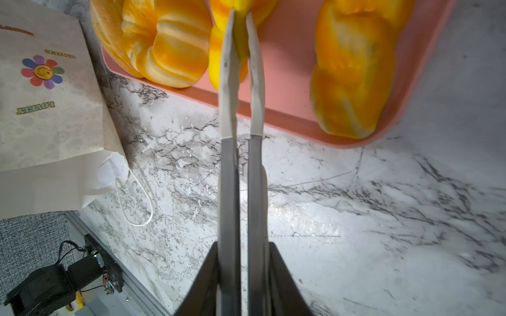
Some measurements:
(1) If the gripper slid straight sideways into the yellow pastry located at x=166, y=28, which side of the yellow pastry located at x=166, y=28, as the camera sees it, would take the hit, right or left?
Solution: right
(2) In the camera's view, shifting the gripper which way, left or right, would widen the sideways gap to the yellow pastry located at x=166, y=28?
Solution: right
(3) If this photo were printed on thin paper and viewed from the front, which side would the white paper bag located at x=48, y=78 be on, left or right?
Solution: left
